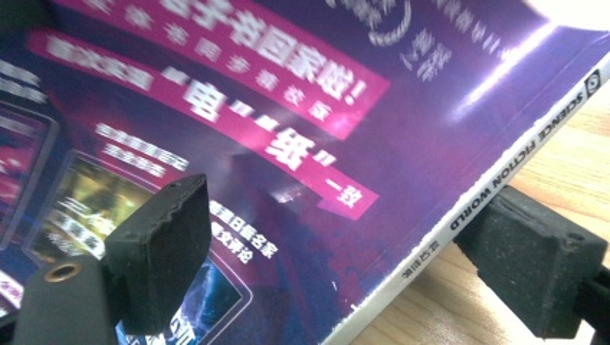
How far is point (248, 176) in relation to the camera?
0.342ft

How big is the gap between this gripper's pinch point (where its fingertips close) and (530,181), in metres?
0.09

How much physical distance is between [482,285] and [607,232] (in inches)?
1.81

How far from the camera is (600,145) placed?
12.6cm

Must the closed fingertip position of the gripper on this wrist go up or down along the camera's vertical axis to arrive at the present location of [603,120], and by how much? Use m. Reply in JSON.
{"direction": "up", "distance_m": 0.031}

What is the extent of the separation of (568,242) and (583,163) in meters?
0.10

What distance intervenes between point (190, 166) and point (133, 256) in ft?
0.18

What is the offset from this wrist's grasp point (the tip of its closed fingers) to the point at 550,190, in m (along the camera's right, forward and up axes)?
(0.088, 0.010, 0.001)

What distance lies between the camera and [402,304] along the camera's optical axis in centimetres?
11.6

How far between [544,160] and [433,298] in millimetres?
76

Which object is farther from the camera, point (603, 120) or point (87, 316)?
point (603, 120)

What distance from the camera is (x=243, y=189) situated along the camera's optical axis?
0.10 m

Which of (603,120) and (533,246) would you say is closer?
(533,246)

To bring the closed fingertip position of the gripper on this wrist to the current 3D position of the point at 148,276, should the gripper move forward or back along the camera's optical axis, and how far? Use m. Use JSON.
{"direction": "back", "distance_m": 0.055}

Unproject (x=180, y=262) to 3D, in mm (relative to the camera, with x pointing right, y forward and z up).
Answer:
(-27, 68, -19)

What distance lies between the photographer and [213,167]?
10.6 centimetres

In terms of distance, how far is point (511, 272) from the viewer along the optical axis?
6.4cm

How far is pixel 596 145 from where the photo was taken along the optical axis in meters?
0.13

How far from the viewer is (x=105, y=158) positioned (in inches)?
4.28

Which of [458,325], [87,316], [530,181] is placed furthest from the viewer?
[530,181]

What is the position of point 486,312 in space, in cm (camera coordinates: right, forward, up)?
(6.2, 10.5, -4.7)

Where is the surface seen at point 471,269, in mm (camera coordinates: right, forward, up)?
(62, 115, -36)

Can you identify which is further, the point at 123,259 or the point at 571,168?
the point at 571,168

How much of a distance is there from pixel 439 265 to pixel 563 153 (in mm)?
72

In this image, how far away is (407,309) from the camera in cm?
11.4

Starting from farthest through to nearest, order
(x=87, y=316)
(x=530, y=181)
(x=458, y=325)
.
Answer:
(x=530, y=181) → (x=458, y=325) → (x=87, y=316)
